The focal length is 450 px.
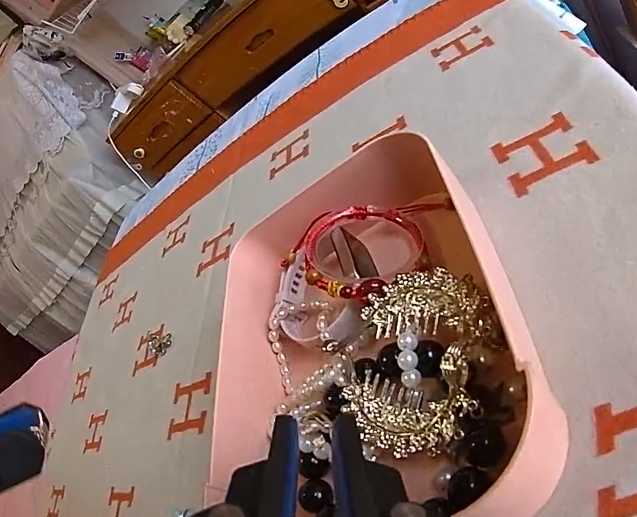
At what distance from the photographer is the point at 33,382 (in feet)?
3.91

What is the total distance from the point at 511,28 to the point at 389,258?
0.20 meters

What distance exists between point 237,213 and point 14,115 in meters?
1.45

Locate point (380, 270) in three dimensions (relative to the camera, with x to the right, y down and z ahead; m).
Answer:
(0.032, 0.006, 0.227)

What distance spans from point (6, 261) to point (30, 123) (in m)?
0.77

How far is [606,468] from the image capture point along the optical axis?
0.11 meters

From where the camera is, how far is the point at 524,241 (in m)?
0.18

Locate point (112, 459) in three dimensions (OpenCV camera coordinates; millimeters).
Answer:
(-178, 169, 324)

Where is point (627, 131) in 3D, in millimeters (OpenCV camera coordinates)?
(145, -65, 169)

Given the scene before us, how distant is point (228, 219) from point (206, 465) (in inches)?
8.96

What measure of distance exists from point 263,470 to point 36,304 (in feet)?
7.07

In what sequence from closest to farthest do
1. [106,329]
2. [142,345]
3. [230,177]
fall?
1. [142,345]
2. [230,177]
3. [106,329]

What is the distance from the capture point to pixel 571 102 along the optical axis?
0.661 ft

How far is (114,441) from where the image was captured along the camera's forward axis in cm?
33.7

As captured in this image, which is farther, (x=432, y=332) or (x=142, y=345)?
(x=142, y=345)

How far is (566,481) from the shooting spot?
11.5 centimetres

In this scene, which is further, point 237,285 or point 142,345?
point 142,345

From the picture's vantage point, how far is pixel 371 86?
360mm

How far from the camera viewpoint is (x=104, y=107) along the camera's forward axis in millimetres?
1373

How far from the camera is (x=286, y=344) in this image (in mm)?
234

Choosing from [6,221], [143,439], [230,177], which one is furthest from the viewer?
[6,221]

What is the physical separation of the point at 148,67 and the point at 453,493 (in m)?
1.64
